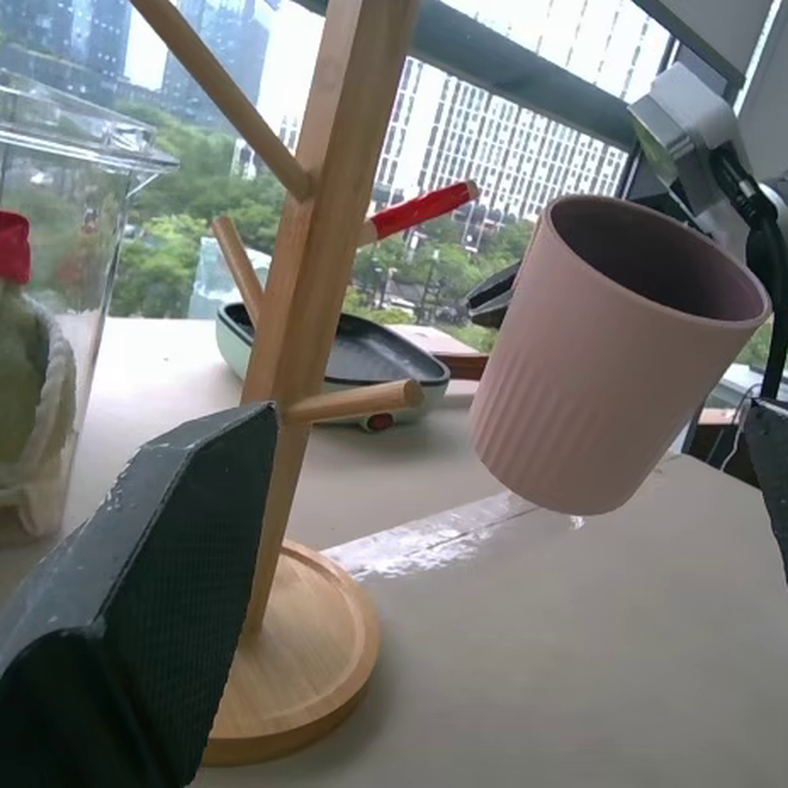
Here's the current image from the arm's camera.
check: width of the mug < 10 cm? yes
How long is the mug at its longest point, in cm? 11.8 cm
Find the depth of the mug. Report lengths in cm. 19.8 cm
